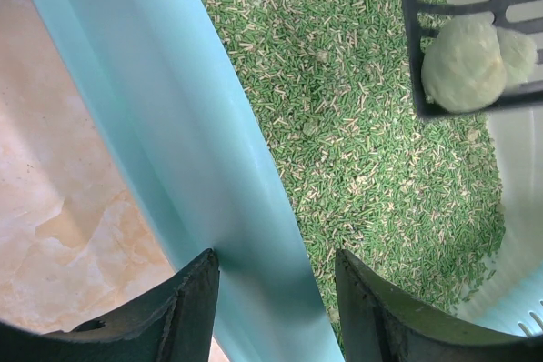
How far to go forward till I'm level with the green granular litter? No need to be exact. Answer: about 5 in
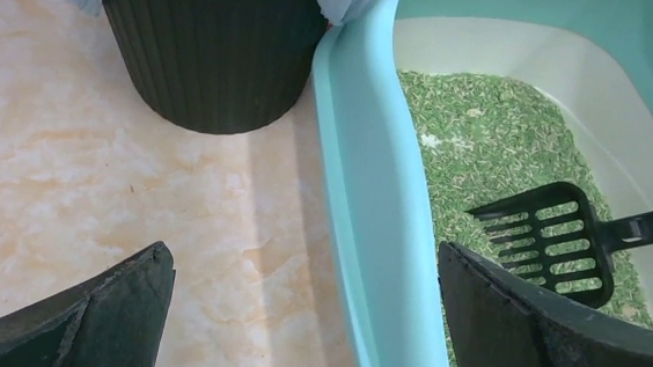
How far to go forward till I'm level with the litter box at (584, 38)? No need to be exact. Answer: about 13 in
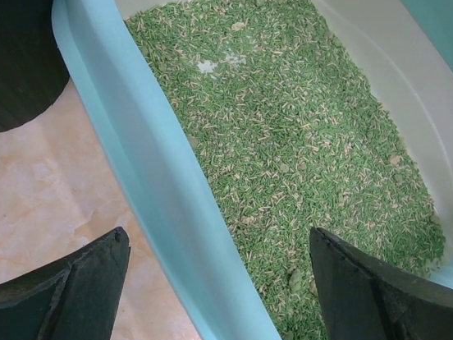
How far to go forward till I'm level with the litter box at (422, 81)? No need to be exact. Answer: about 9 in
